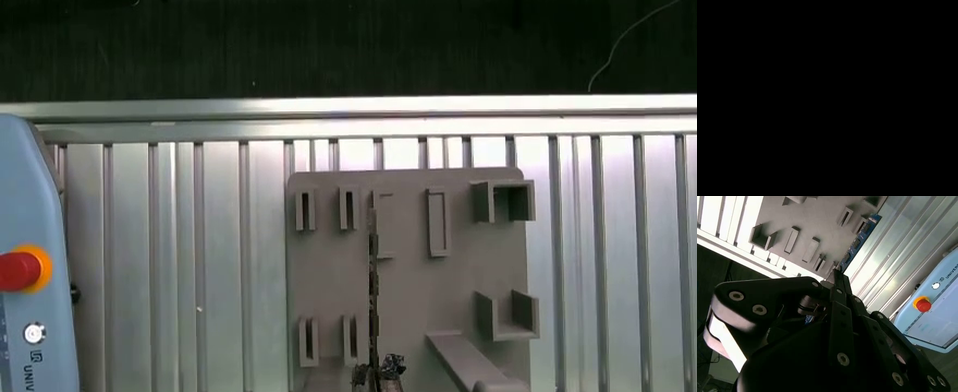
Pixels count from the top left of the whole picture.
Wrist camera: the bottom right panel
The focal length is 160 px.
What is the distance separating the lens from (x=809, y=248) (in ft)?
1.141

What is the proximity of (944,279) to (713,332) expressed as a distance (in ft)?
1.340

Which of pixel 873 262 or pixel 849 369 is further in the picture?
pixel 873 262

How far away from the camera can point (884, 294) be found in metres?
0.416

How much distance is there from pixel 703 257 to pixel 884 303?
1.399 meters

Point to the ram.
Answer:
[860, 239]

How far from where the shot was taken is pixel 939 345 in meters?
0.471

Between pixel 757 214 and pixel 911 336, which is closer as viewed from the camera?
pixel 757 214

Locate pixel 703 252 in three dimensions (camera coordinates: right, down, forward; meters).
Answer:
(-0.936, -0.304, 1.213)

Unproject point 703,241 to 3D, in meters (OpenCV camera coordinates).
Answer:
(-0.278, -0.116, 0.360)

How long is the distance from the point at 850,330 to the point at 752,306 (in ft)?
0.164

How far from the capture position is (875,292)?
41.5 cm

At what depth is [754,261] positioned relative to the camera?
390 millimetres

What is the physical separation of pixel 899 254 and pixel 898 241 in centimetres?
2.9

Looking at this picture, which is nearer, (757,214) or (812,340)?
(812,340)

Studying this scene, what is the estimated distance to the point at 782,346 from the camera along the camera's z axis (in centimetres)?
6.7

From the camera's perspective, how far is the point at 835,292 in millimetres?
121

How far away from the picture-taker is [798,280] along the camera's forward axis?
112mm
